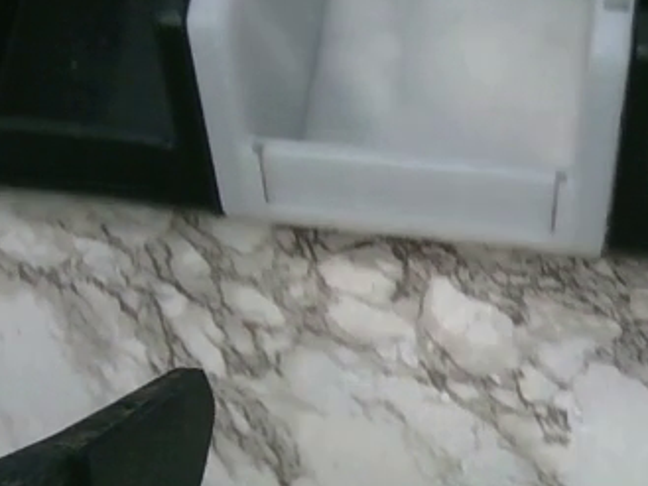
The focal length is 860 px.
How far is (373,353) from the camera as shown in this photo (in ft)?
0.949

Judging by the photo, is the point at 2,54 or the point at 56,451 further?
the point at 2,54

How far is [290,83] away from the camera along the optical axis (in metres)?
0.300

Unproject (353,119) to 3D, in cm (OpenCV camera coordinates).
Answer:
(1.2, -4.4, 31.2)

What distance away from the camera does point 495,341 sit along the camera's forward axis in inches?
10.99

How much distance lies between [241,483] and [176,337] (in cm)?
5.6

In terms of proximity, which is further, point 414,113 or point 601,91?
point 414,113

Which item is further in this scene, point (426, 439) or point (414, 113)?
point (414, 113)

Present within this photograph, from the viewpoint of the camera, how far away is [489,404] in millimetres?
274

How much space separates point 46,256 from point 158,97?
70 mm

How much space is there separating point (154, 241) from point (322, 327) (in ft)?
0.230

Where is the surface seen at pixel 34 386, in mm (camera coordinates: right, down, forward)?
(-99, 51, 319)

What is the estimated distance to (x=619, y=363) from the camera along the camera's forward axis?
0.266 m

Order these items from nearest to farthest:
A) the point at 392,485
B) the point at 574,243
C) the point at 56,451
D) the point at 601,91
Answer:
the point at 56,451
the point at 601,91
the point at 574,243
the point at 392,485

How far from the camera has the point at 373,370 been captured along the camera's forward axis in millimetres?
288

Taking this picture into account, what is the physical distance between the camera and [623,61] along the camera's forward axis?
0.214 m

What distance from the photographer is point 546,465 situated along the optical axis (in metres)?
0.264

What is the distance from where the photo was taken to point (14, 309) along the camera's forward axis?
0.329 m

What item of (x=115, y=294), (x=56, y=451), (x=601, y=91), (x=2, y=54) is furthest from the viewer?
(x=2, y=54)

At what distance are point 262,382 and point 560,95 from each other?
0.469 ft

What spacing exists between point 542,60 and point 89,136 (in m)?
0.152

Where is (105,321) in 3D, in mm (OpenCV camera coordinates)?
(-75, 28, 319)

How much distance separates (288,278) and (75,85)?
0.374ft
